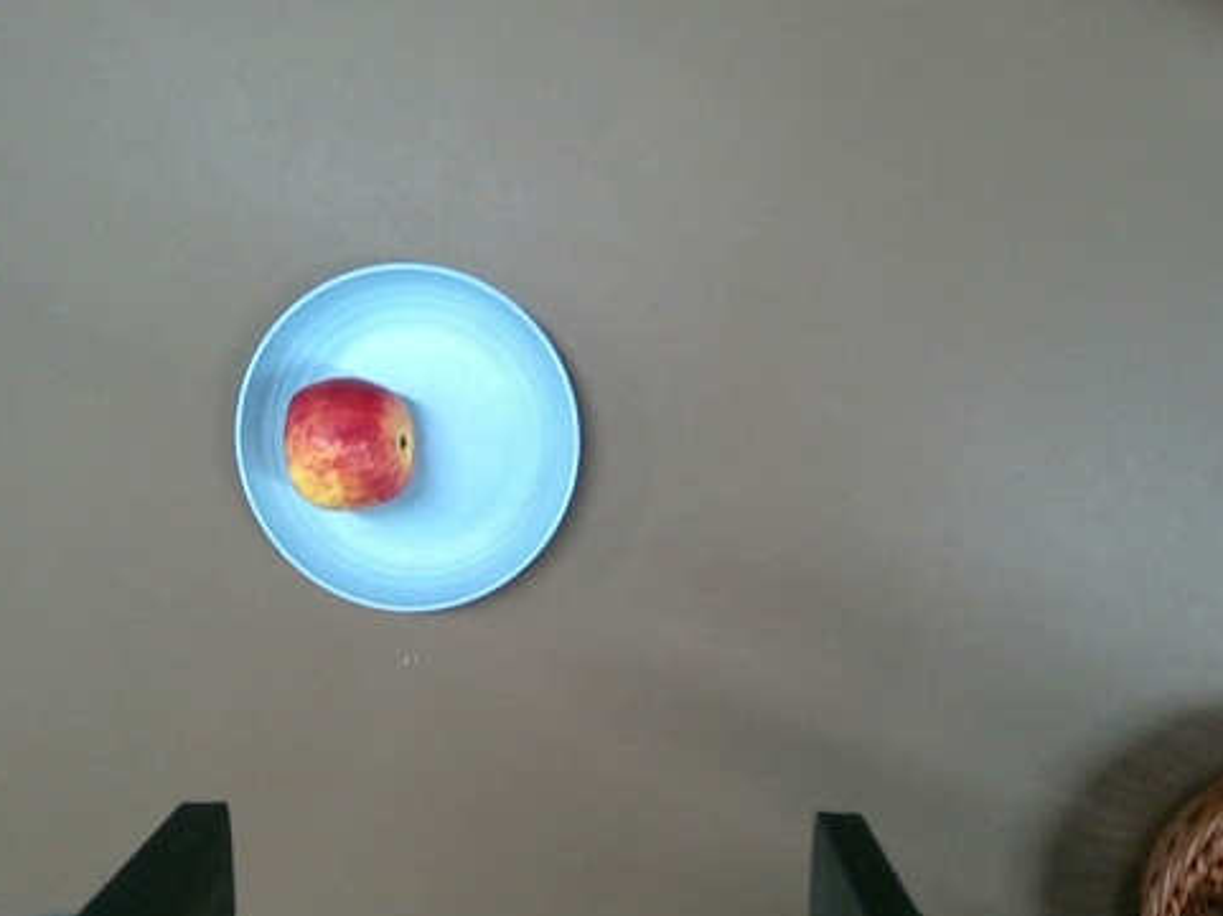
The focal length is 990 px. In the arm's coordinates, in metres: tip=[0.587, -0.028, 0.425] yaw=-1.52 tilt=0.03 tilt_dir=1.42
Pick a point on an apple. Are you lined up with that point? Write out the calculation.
Apple: at (349, 428)
Going straight down, the gripper lands at: (593, 541)
Error right in the image: about -0.126 m
Error up in the image: about 0.071 m
Image right, in the arm's axes = (cos(yaw), sin(yaw)) = (cos(-1.52), sin(-1.52)) = (0.051, -0.999)
Image up, in the arm's axes = (-sin(yaw), cos(yaw)) = (0.999, 0.051)
Move = error right * image right + error up * image up = -0.126 * (0.051, -0.999) + 0.071 * (0.999, 0.051) = (0.065, 0.129) m
Target = tip + move = (0.587, -0.028) + (0.065, 0.129) = (0.652, 0.101) m
Distance to move = sqrt(0.065^2 + 0.129^2) = 0.144 m
Lined up (within 0.02 m)? 0.144 >= 0.02, so no
